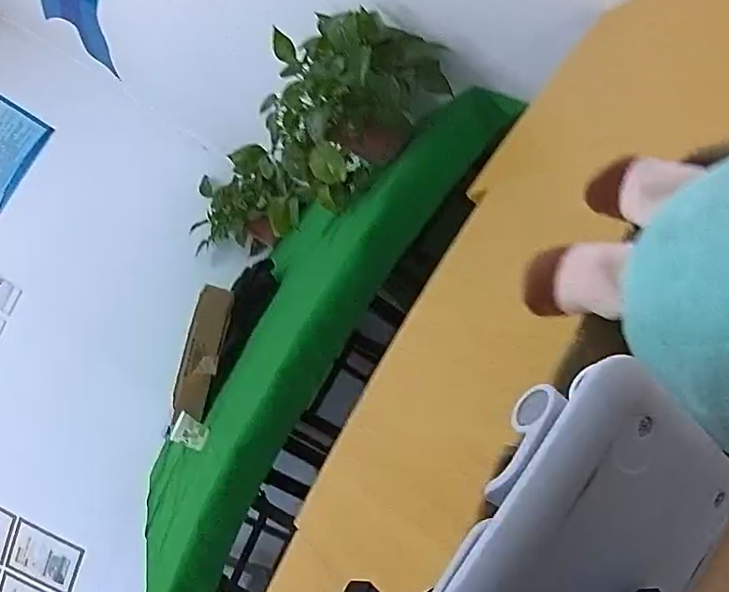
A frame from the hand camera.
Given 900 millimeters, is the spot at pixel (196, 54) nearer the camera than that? No
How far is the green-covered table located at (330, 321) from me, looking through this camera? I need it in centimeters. Approximately 96.9 centimeters
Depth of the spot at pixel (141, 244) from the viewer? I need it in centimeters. Approximately 217.8 centimeters
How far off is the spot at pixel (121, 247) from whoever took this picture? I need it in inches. Approximately 84.7 inches
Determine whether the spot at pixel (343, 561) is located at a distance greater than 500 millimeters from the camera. No
